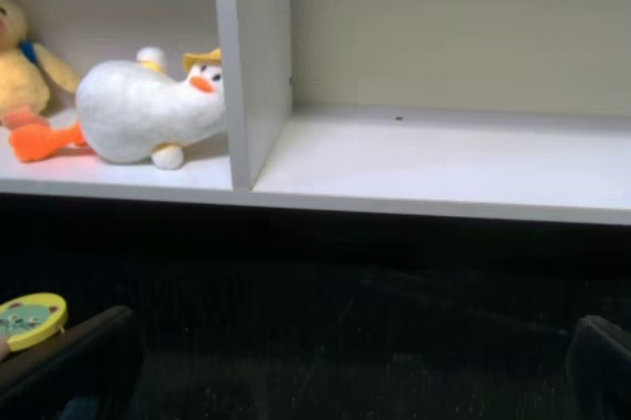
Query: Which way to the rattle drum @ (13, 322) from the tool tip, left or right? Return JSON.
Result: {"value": "left"}
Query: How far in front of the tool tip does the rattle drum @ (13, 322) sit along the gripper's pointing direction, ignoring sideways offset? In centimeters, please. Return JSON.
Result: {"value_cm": 13.9}
